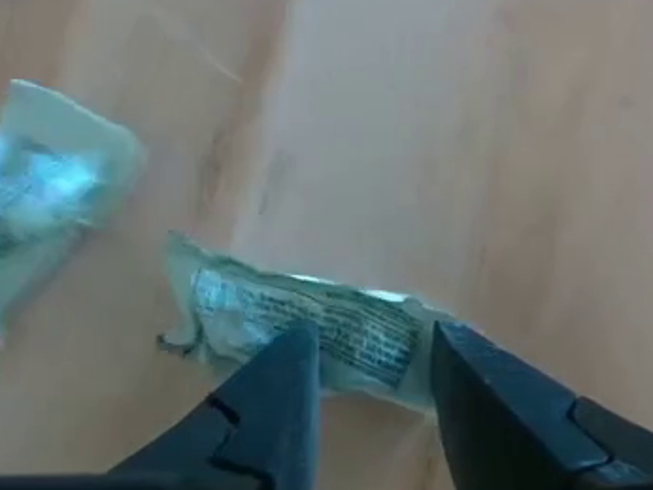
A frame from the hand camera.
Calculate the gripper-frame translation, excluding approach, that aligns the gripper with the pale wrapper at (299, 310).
left by 16 mm, up by 11 mm

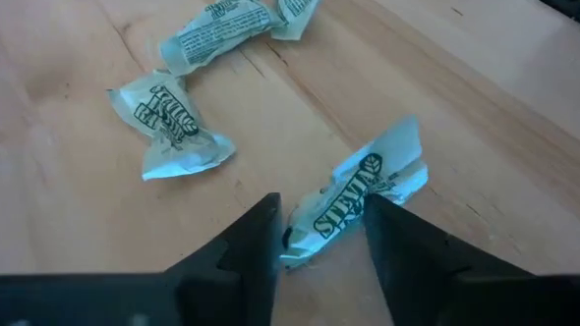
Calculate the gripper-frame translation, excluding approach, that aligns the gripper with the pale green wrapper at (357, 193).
right by 10 mm, up by 8 mm

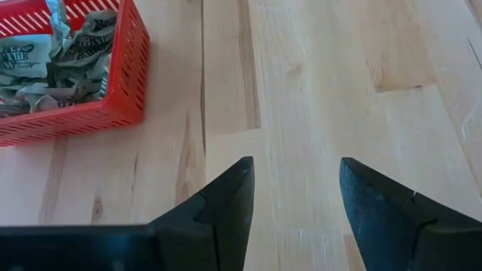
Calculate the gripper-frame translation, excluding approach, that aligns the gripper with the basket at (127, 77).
left by 115 mm, up by 18 mm

